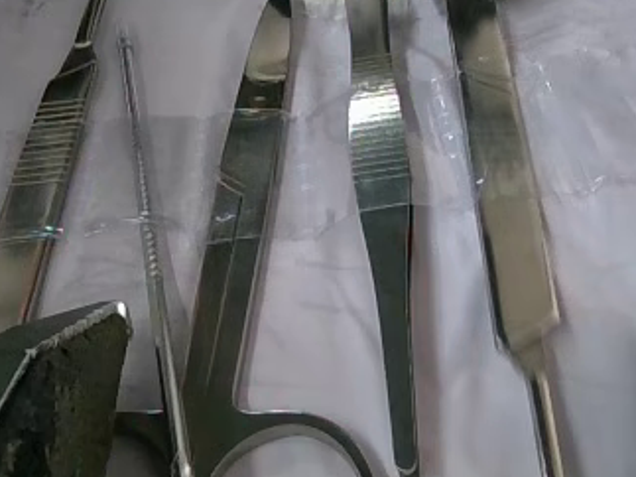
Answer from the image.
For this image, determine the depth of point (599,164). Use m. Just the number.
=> 0.123
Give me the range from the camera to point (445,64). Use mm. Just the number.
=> 146
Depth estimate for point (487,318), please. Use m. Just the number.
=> 0.104
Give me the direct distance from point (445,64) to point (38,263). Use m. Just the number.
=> 0.081
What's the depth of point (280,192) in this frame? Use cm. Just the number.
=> 12.4
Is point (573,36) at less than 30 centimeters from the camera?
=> yes
